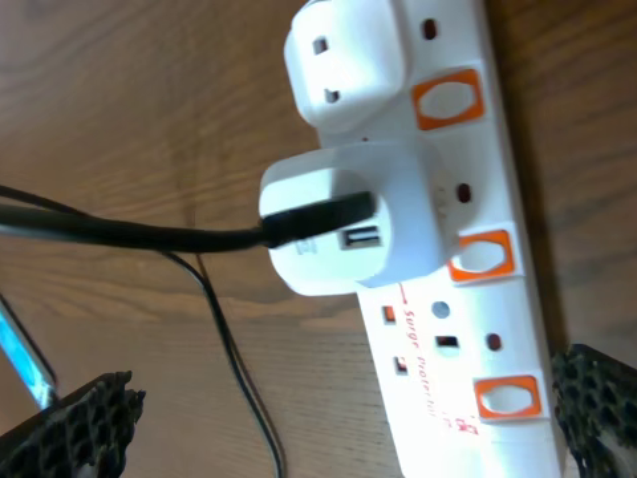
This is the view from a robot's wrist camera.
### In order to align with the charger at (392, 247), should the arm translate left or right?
right

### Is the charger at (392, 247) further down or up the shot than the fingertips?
up

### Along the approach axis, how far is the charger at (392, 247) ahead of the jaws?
about 4.3 centimeters

